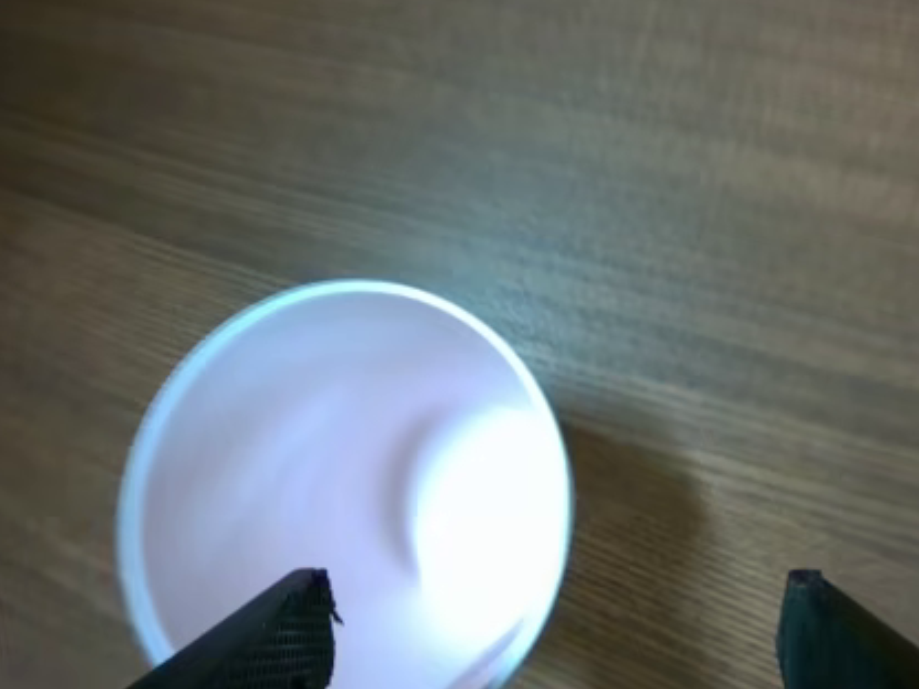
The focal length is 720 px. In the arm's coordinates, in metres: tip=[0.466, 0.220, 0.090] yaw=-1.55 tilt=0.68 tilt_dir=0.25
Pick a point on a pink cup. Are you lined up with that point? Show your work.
Pink cup: at (350, 444)
Where the gripper would land if lowered vertically: (622, 551)
Offset right in the picture: about -0.065 m
Offset up in the picture: about 0.026 m
Picture right, in the arm's axes = (cos(yaw), sin(yaw)) = (cos(-1.55), sin(-1.55)) = (0.021, -1.000)
Picture up, in the arm's axes = (-sin(yaw), cos(yaw)) = (1.000, 0.021)
Move = offset right * picture right + offset up * picture up = -0.065 * (0.021, -1.000) + 0.026 * (1.000, 0.021) = (0.025, 0.066) m
New position = tip + move = (0.466, 0.220) + (0.025, 0.066) = (0.491, 0.286) m
Distance to move = sqrt(0.025^2 + 0.066^2) = 0.071 m
Lined up (within 0.02 m)? 0.071 >= 0.02, so no
